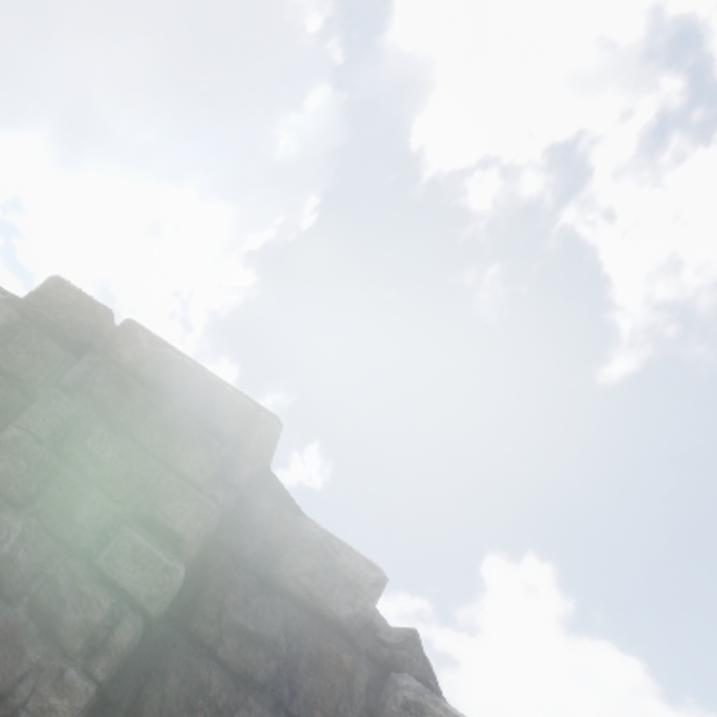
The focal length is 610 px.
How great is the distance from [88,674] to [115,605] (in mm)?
303

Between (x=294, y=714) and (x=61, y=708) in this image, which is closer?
(x=61, y=708)

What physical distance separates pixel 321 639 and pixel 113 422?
1.70m

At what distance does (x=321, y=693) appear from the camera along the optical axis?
341 cm

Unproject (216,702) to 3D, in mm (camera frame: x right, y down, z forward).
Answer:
(-763, 1759, 3233)

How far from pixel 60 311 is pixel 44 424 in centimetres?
119

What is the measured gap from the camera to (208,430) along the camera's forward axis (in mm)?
3642

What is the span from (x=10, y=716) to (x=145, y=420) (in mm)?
1539

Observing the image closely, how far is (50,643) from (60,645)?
0.15ft

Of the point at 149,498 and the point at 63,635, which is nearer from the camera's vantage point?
the point at 63,635

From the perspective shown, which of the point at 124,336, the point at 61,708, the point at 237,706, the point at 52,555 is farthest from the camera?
the point at 124,336

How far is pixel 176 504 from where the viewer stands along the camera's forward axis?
334cm

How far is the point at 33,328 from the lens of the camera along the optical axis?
13.6 feet

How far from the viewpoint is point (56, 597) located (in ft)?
9.56

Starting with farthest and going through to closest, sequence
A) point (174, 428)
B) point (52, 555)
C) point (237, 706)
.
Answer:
point (174, 428), point (237, 706), point (52, 555)

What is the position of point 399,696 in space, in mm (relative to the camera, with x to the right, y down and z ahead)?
(172, 1772, 3469)

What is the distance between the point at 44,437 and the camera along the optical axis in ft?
10.9

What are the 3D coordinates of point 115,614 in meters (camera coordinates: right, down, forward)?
(-1.21, 1.25, 2.95)

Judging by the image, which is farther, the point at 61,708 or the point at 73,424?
the point at 73,424

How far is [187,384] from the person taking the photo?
12.4 feet

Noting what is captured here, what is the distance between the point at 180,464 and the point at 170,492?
0.18m

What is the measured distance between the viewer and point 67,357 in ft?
13.4

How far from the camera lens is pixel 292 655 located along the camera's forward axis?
11.4 feet
